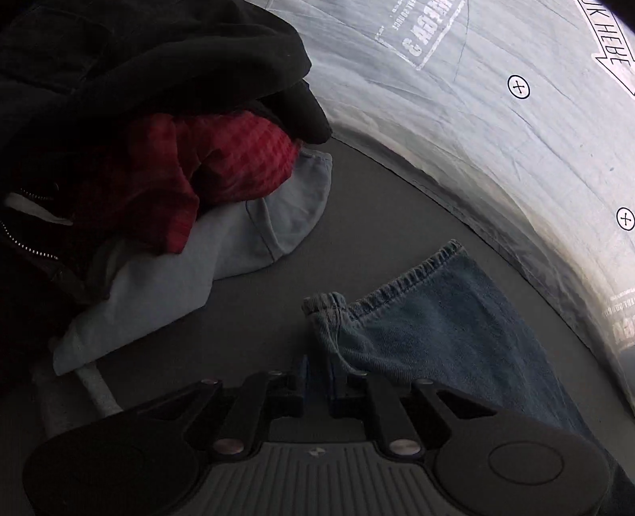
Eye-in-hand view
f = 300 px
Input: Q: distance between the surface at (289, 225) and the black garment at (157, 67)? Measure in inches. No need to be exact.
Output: 7 in
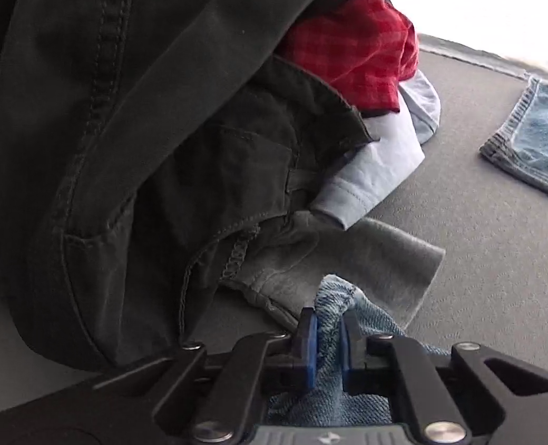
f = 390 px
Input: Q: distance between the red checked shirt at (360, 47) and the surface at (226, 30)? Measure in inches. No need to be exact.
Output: 5 in
